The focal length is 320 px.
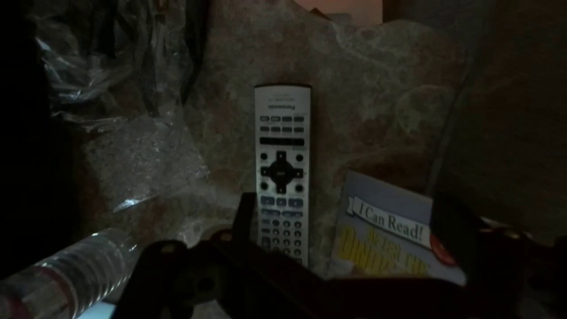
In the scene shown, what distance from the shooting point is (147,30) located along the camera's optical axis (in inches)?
10.78

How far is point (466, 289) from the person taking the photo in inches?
3.13

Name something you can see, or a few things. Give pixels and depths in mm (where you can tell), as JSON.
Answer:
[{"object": "clear bottle", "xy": [84, 270]}, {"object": "mottled tabletop", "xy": [380, 120], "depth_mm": 283}, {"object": "remote", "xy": [282, 173], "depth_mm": 283}]

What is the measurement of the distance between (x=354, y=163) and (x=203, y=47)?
0.176 meters

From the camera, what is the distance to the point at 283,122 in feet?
0.902

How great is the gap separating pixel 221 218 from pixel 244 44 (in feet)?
0.555

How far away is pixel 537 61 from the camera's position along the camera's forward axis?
178mm

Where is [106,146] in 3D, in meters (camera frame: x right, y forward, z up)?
(-0.186, 0.336, 0.015)

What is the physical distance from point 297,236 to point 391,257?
8.8 centimetres

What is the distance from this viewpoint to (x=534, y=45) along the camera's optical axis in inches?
7.11

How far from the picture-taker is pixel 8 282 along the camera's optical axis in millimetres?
245

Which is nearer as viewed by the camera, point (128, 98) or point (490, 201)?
point (490, 201)

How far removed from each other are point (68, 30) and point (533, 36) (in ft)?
1.095

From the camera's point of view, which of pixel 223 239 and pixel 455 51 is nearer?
pixel 223 239

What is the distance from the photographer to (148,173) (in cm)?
33.3

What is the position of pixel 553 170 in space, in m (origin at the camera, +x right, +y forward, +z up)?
(0.134, 0.164, -0.004)

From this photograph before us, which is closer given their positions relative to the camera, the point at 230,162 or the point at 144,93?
the point at 144,93

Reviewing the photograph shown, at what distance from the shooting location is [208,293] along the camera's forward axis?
0.116 meters
